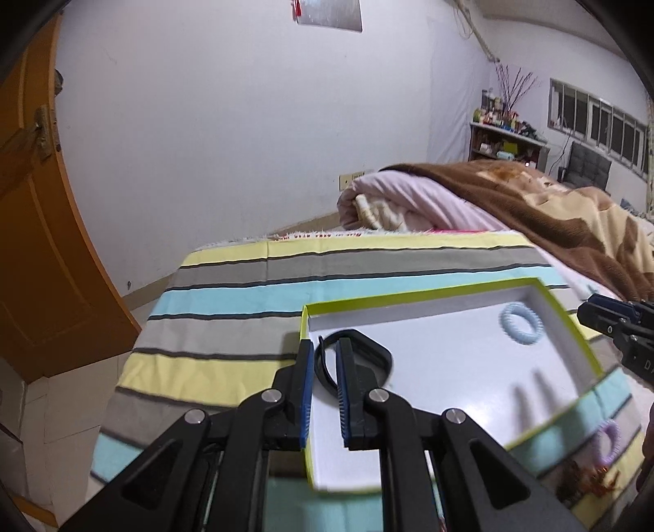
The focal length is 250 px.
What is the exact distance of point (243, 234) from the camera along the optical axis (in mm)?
1195

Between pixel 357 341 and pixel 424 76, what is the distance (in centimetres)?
186.1

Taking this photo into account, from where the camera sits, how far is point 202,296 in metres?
0.276

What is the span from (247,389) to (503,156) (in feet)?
7.986

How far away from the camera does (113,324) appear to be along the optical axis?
68.3 centimetres

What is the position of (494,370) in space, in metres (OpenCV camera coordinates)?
(0.153, 0.079, 0.176)

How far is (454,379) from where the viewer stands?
6.96 inches

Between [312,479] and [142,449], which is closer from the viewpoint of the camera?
[312,479]

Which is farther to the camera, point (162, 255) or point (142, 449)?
point (162, 255)

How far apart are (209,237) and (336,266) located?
0.997 metres

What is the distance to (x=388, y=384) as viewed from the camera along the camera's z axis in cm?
18.1

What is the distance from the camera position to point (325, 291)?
272 mm

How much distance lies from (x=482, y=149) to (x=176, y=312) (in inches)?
97.11

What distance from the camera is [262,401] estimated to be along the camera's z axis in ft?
0.243

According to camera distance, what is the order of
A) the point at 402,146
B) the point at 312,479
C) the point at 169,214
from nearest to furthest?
the point at 312,479
the point at 169,214
the point at 402,146

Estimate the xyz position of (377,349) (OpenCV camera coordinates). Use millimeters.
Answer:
(43, 53, 190)

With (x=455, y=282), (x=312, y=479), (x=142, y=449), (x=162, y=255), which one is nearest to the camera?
(x=312, y=479)

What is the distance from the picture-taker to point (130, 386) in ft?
0.572

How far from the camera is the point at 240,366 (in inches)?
7.97

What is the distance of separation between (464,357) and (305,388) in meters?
0.174

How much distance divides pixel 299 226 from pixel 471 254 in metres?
1.122

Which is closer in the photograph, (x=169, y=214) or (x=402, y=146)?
(x=169, y=214)

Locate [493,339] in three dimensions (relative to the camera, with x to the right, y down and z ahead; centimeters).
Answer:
(16.8, 5.7, 20.1)
